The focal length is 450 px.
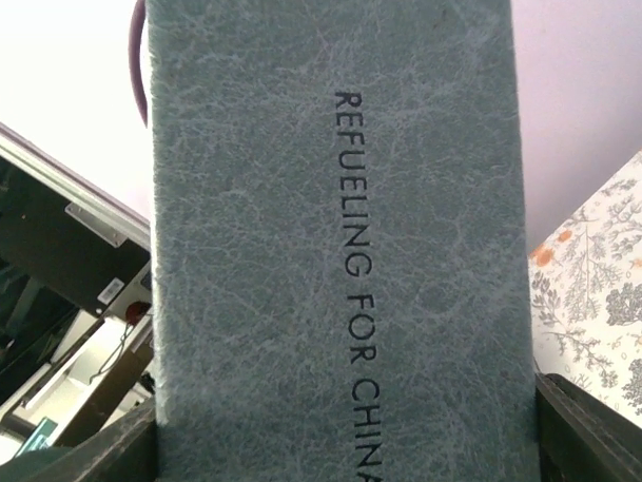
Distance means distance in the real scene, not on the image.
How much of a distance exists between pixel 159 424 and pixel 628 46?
0.707m

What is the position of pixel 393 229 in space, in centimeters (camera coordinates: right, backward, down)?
(1.3, -8.0, -0.2)

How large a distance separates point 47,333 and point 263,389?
4.824 meters

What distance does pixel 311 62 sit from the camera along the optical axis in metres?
0.082

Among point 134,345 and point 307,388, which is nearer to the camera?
point 307,388

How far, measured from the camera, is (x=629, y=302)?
436mm

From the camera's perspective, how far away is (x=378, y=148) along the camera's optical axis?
8.1 cm

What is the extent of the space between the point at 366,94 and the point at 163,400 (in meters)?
0.063

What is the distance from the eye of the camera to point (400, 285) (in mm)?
80

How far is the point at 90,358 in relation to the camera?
10.857 feet

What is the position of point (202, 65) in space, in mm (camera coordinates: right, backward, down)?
(-20, -80, -30)

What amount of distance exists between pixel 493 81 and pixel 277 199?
0.155 feet

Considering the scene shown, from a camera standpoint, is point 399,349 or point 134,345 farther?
point 134,345

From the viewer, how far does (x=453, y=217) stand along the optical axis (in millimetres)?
82

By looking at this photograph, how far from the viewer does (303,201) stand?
0.260ft

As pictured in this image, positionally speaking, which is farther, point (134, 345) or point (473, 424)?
point (134, 345)

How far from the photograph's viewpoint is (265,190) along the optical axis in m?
0.079

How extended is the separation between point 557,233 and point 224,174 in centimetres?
64.0

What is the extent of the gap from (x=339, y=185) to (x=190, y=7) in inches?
1.59

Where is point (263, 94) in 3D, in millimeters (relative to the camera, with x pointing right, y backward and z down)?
(-10, -80, -26)

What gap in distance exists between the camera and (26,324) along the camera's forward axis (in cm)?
417.8
